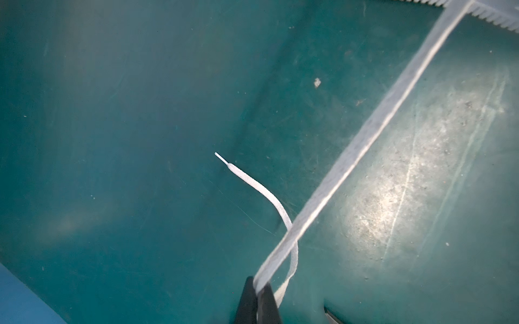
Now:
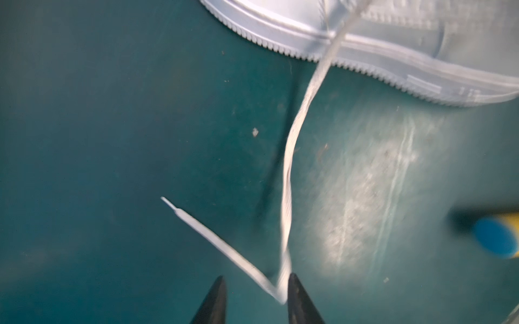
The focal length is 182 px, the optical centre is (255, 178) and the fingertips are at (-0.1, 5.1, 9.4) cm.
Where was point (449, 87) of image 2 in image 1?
out of view
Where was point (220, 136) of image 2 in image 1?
[279, 88]
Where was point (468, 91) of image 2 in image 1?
out of view
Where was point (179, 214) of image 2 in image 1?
[230, 169]
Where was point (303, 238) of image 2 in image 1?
[358, 195]
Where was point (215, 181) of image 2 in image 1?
[270, 134]
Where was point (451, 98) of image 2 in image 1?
out of view
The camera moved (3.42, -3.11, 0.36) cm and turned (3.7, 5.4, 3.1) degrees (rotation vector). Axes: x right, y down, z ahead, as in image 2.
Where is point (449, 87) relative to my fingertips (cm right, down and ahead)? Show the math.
Match in image 1: out of view, so can't triangulate
Depth by eye ≈ 12.2 cm
Right of the camera ≈ 13.0 cm
Down from the camera ≈ -5.7 cm
From the fingertips = (right, down, depth) - fingertips = (13.0, -5.7, 12.2) - (-0.1, 5.1, 9.4) = (13.1, -10.8, 2.8) cm
Would the fingertips close on that exact spot? no
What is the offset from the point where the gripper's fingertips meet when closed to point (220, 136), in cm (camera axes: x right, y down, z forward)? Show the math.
Match in image 1: (279, 88)
Lens distortion: small
Without the rotation = (279, 88) rotated by (-3.7, -5.4, -3.1) degrees = (257, 102)
Parallax in x = 257 - 220 = 37 px
Pixels from centre = 257 - 255 = 2 px
Depth = (focal length · move right - pixels from centre · move ahead) / parallax = (182 · 3.42 - 2 · 0.36) / 37 = (622.44 - 0.72) / 37 = 621.72 / 37 = 16.8 cm
Right of the camera ≈ -3.3 cm
Down from the camera ≈ -3.6 cm
From the fingertips = (right, down, depth) - fingertips = (-3.3, -3.6, 16.8) - (-0.1, 5.1, 9.4) = (-3.2, -8.7, 7.4) cm
Would the fingertips close on that exact spot? no
